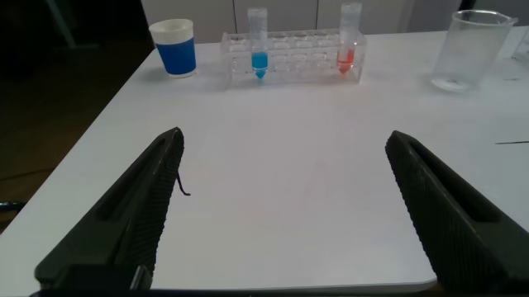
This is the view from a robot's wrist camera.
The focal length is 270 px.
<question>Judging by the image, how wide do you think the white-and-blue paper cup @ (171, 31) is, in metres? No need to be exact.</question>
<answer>I'd say 0.06 metres.</answer>
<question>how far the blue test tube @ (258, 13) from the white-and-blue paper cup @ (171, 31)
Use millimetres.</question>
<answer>Just about 152 millimetres.</answer>
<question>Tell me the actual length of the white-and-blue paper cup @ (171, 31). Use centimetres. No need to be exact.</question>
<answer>Roughly 11 centimetres at its longest.</answer>
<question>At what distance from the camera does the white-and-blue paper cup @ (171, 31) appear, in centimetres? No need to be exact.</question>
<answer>The camera is 45 centimetres from the white-and-blue paper cup @ (171, 31).</answer>
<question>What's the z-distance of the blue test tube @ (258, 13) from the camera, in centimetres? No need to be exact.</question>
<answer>Estimated at 42 centimetres.</answer>
